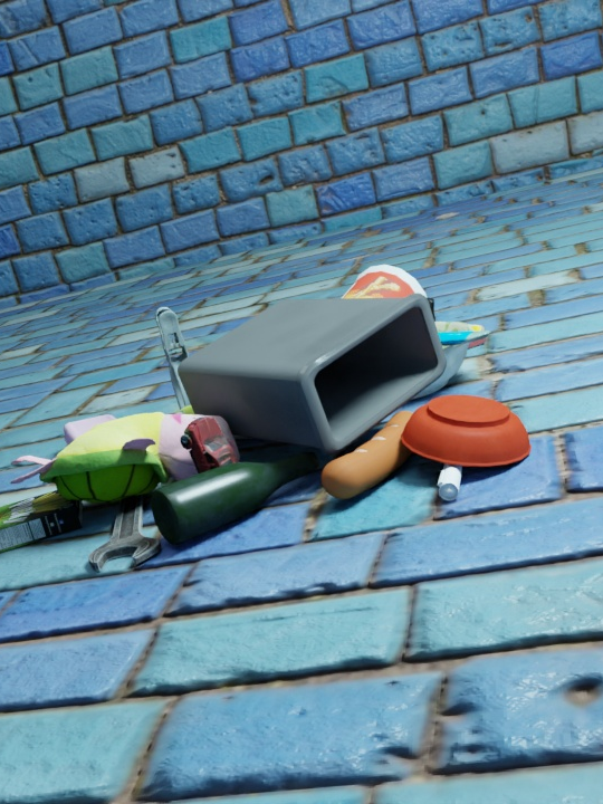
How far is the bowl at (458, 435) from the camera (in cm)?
96.7
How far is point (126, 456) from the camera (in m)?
1.037
